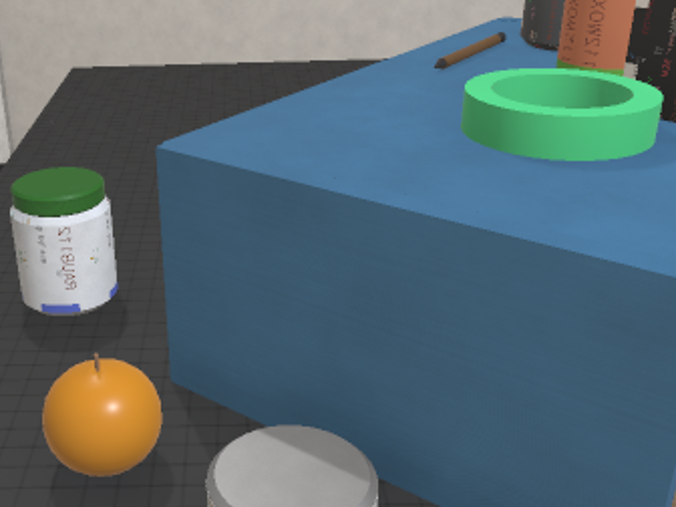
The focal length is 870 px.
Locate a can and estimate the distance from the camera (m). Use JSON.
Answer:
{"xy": [292, 503], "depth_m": 0.411}

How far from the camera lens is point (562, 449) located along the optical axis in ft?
1.360

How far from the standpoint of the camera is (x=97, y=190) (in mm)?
613

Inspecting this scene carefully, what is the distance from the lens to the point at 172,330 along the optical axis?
543 mm

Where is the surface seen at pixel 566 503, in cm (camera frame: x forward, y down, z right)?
(42.4, 11.7, 10.4)

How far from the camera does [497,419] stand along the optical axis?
1.405 feet

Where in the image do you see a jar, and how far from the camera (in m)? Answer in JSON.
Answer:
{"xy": [63, 240], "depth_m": 0.602}

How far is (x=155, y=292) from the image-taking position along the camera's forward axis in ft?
2.206

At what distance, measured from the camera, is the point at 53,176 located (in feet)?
2.069

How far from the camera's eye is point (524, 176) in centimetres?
46.1

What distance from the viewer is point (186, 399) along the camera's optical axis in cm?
54.4

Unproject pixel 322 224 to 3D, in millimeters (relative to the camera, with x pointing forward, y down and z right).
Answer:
(446, -15, -9)
